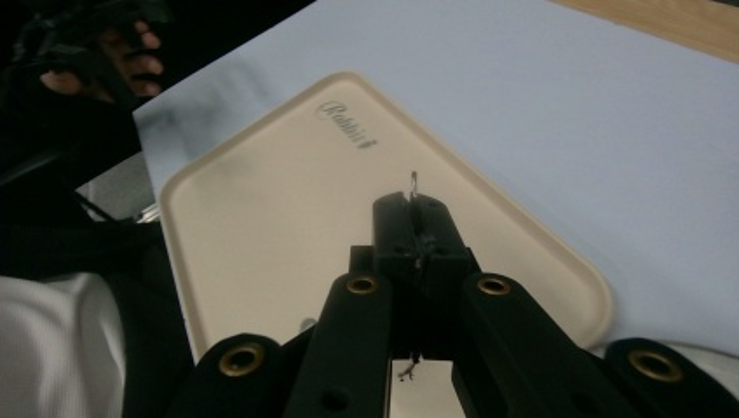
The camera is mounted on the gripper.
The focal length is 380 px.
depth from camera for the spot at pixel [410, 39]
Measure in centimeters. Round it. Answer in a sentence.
In camera coordinates, the spot at pixel [410, 39] has a depth of 47 cm.

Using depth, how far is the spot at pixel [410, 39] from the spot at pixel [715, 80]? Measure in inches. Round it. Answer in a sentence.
distance from the spot at pixel [410, 39] to the spot at pixel [715, 80] is roughly 12 in

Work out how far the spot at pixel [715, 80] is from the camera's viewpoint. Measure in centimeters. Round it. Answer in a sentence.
The distance between the lens and the spot at pixel [715, 80] is 31 cm.

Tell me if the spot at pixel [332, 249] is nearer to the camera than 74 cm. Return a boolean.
true

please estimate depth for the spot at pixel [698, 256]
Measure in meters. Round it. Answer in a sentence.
The range from the camera to the spot at pixel [698, 256] is 0.24 m.

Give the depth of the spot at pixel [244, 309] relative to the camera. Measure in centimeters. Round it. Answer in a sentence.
From the viewpoint of this photo, the spot at pixel [244, 309] is 31 cm away.

